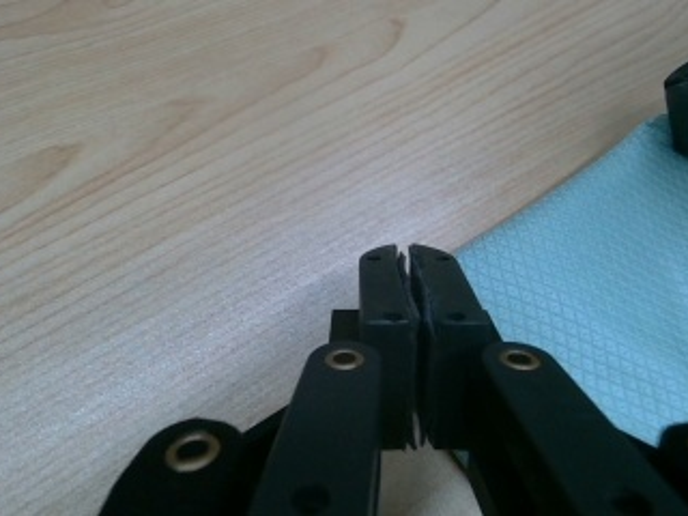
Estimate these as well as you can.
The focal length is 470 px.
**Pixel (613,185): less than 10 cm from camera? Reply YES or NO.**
NO.

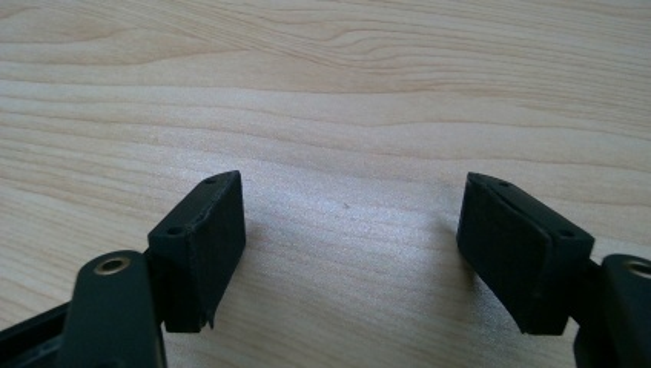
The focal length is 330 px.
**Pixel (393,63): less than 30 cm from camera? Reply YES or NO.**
YES.

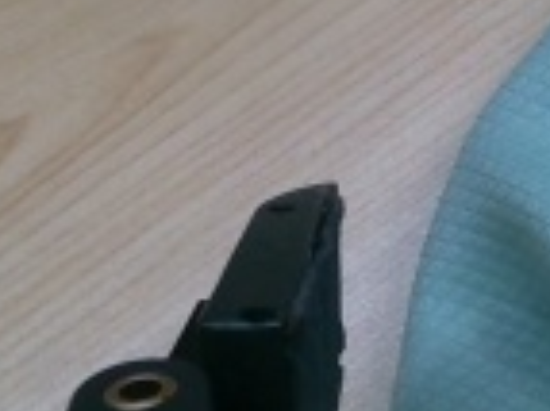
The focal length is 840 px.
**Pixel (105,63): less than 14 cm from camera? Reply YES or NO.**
NO.

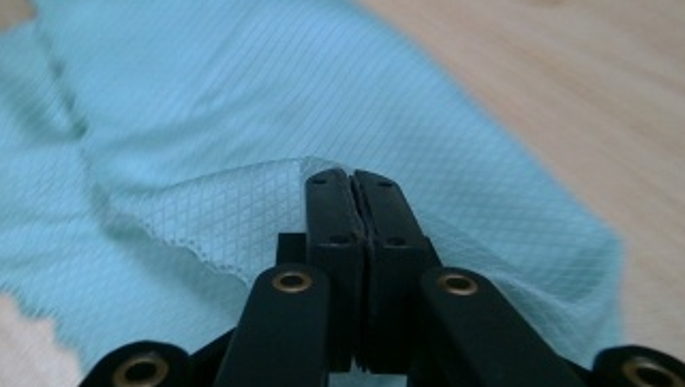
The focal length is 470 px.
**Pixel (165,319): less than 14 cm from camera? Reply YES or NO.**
YES.

